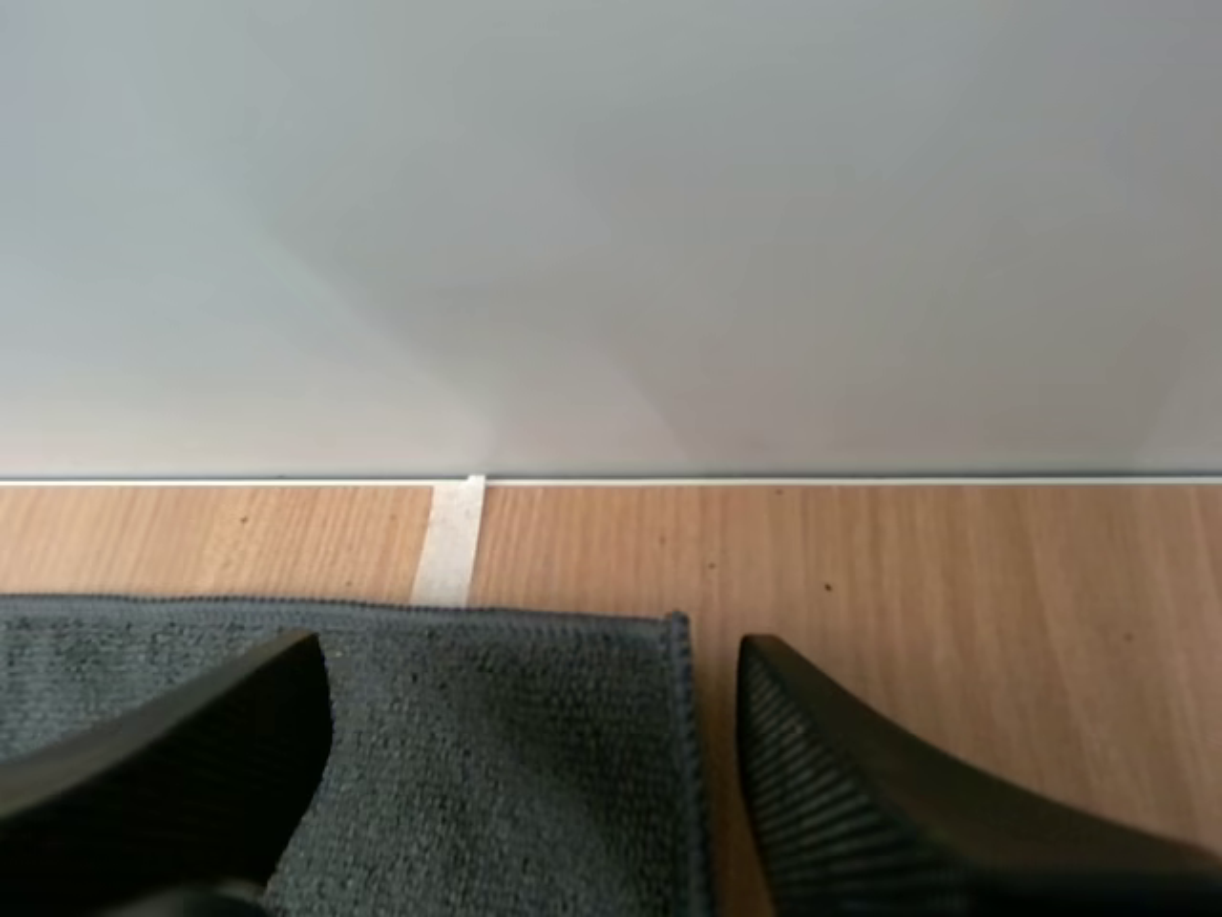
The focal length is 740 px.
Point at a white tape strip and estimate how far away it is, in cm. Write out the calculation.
Location: (455, 541)
Edge pixels: (438, 603), (460, 479)
Apparent span = √((460 - 438)² + (603 - 479)²) = 126 px
Real span ≈ 2.5 cm
Depth = focal length · real span / apparent span = 740 · 2.5 / 126 = 14.7 cm
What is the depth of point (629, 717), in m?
0.12
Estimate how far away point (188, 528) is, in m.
0.16
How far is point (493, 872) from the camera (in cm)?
12.0
